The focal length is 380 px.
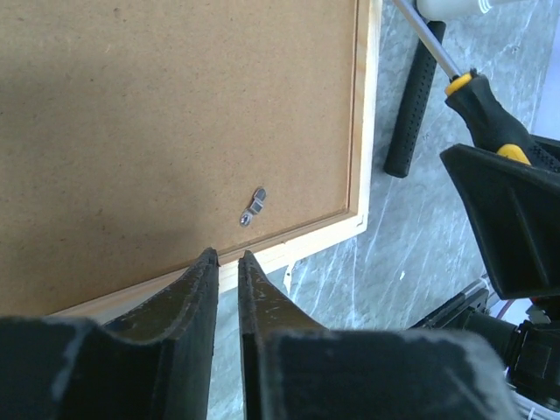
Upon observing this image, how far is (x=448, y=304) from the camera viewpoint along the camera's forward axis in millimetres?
523

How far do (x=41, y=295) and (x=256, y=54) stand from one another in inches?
5.65

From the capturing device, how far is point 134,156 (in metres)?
0.149

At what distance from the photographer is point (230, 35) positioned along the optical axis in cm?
17.2

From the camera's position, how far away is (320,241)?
23.9 cm

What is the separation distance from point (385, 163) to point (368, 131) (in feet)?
0.231

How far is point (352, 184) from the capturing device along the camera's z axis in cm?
26.2

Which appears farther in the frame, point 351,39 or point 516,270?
point 351,39

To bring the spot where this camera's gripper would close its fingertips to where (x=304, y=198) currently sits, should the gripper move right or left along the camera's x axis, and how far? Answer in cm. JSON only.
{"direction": "right", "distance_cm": 3.5}

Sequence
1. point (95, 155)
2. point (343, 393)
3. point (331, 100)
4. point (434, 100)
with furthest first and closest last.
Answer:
point (434, 100) → point (331, 100) → point (95, 155) → point (343, 393)

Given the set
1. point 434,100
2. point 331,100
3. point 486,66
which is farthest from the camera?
point 486,66

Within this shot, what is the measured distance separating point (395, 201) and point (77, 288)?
10.83 inches

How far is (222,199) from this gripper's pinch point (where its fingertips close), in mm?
47

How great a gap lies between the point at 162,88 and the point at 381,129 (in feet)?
0.651

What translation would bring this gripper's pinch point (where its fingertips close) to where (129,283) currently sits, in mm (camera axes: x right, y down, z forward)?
(-45, 14, 11)

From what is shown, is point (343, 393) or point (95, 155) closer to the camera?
point (343, 393)

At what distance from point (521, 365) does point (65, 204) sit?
531 millimetres

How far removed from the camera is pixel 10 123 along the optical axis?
4.55 inches

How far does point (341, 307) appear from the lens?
31.6 centimetres

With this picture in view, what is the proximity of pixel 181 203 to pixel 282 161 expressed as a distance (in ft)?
0.222

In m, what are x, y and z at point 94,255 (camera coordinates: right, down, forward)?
(-0.074, 0.018, 0.145)

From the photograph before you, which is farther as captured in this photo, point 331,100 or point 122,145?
point 331,100

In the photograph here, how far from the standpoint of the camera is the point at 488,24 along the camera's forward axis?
1.393ft

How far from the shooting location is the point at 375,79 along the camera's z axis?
9.76 inches

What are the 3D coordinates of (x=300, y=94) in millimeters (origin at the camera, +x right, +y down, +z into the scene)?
(11, -65, 214)

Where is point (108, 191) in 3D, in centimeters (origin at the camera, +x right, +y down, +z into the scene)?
(-6.8, -0.7, 14.4)

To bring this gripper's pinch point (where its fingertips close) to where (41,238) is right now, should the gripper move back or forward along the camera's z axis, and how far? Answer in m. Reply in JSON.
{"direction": "back", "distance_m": 0.019}
